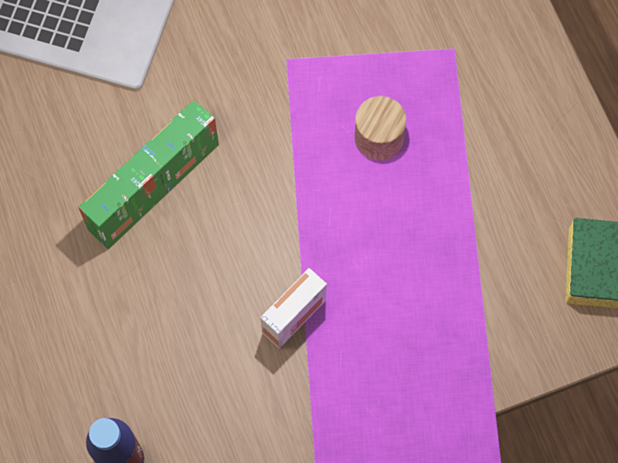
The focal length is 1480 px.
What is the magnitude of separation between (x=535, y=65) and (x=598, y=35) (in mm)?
927

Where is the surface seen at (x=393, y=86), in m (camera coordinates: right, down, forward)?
(0.102, -0.174, 1.777)

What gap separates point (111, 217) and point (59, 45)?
263mm

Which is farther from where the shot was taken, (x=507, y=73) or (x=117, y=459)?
(x=507, y=73)

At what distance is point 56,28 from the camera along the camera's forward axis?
1791mm

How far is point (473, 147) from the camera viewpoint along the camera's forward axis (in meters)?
1.754

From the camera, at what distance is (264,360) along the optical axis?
1670 mm

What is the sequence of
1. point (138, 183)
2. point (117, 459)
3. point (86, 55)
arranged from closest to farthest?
point (117, 459) < point (138, 183) < point (86, 55)

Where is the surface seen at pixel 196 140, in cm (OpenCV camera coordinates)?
(-12.8, -10.3, 168.3)

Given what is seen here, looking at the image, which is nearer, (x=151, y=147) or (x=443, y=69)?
(x=151, y=147)

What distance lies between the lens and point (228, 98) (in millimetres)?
1774

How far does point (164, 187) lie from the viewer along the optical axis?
1.710 m

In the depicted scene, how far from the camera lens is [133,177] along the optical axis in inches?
65.07

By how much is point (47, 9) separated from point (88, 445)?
569 millimetres

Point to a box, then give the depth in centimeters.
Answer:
(293, 308), 161.8 centimeters

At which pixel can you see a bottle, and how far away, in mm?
(113, 442), 1489 mm

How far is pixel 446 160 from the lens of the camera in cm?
174.6

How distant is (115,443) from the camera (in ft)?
4.897

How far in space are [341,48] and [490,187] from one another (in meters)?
0.251
